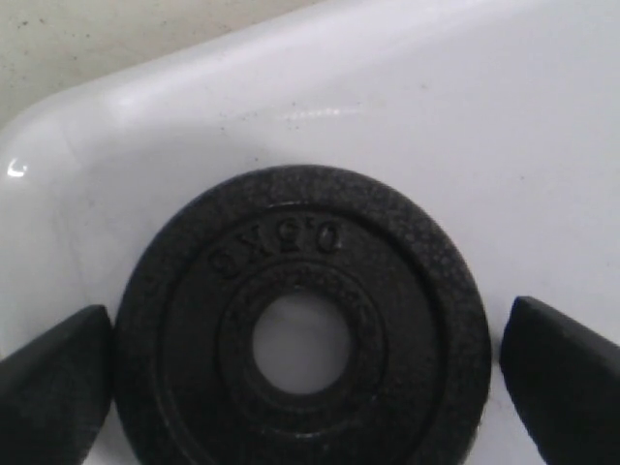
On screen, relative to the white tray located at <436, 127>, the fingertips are lower.
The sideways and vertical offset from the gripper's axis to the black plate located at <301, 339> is 0.3 cm left and 0.2 cm up.
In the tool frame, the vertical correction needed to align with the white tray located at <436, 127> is 4.9 cm up.
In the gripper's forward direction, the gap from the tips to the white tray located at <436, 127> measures 3.0 cm.
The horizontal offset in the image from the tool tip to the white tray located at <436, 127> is 3.4 cm right.
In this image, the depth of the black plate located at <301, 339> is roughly 12.0 cm.
